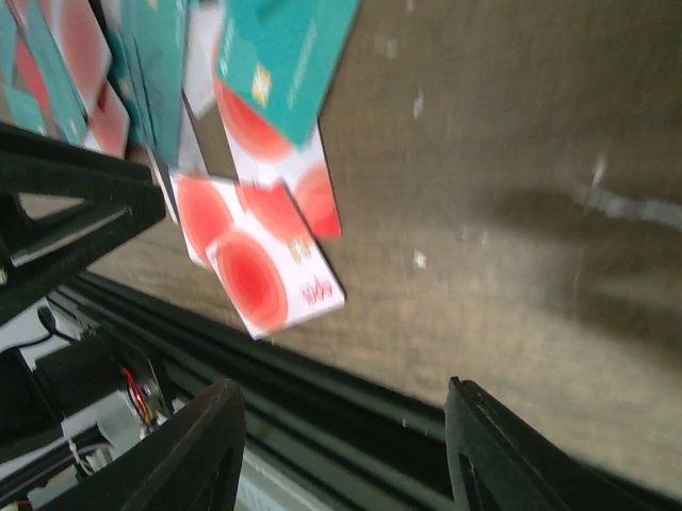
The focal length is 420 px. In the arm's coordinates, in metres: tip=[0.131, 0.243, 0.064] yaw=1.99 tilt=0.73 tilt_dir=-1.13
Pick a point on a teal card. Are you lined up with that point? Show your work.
Teal card: pixel (282, 45)
Going straight down, the gripper lands at: (459, 310)
Error right in the image ~ -0.070 m
Error up in the image ~ 0.075 m
Image right, in the arm's axes = (cos(yaw), sin(yaw)) = (cos(1.99), sin(1.99)) = (-0.407, 0.913)
Image up, in the arm's axes = (-sin(yaw), cos(yaw)) = (-0.913, -0.407)
Move = error right * image right + error up * image up = -0.070 * (-0.407, 0.913) + 0.075 * (-0.913, -0.407) = (-0.040, -0.094) m
New position = tip + move = (0.131, 0.243) + (-0.040, -0.094) = (0.091, 0.149) m
Length of the move = sqrt((-0.040)**2 + (-0.094)**2) = 0.102 m
Lined up (within 0.02 m)? 0.102 >= 0.02, so no
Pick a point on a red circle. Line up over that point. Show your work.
Red circle: pixel (249, 276)
Going straight down, the gripper lands at: (459, 310)
Error right in the image ~ -0.107 m
Error up in the image ~ -0.026 m, after correcting for the viewing angle (in raw pixels, the point is above the landing spot)
Image right, in the arm's axes = (cos(yaw), sin(yaw)) = (cos(1.99), sin(1.99)) = (-0.407, 0.913)
Image up, in the arm's axes = (-sin(yaw), cos(yaw)) = (-0.913, -0.407)
Move = error right * image right + error up * image up = -0.107 * (-0.407, 0.913) + (-0.026) * (-0.913, -0.407) = (0.067, -0.087) m
New position = tip + move = (0.131, 0.243) + (0.067, -0.087) = (0.198, 0.156) m
Length of the move = sqrt(0.067**2 + (-0.087)**2) = 0.110 m
Lined up before the move (within 0.02 m)? 0.110 >= 0.02, so no
